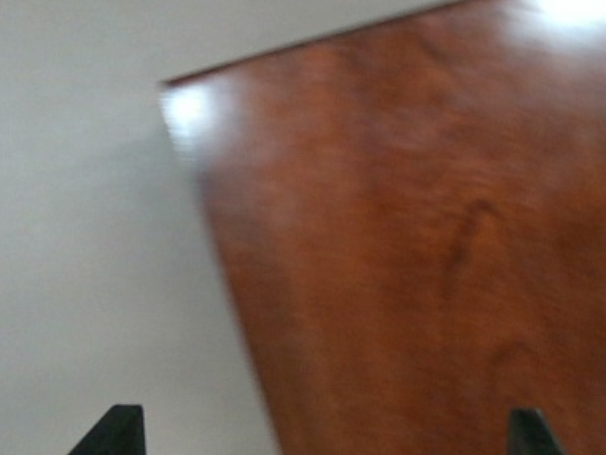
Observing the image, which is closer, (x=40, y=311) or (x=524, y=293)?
(x=524, y=293)

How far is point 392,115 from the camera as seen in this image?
0.346m

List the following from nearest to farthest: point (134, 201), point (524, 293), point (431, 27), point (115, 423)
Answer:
1. point (115, 423)
2. point (431, 27)
3. point (524, 293)
4. point (134, 201)

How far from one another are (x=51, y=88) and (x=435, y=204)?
1.305ft

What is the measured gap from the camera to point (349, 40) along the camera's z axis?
1.119ft

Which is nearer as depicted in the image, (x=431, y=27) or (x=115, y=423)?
(x=115, y=423)

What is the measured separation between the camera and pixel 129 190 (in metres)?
0.591

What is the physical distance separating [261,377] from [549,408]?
177mm

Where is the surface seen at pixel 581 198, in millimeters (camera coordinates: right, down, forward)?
(161, -17, 343)

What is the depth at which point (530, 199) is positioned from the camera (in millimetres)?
346

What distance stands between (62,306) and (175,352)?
11.6 centimetres

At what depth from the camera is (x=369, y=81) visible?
0.344m

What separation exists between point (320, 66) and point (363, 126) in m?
0.042

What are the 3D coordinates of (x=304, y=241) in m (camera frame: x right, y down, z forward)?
(0.002, 0.008, 0.364)

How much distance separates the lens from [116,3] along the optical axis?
56.2 centimetres

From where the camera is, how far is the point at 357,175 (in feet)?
1.160

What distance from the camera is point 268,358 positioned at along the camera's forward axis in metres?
0.379

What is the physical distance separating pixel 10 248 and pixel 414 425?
429mm

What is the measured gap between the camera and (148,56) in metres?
0.567

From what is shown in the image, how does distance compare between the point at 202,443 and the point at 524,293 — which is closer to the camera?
the point at 524,293

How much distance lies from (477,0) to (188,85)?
16.9cm

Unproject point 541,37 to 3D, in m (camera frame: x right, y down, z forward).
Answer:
(0.133, -0.106, 0.329)

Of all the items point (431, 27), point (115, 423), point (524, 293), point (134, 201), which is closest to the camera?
point (115, 423)
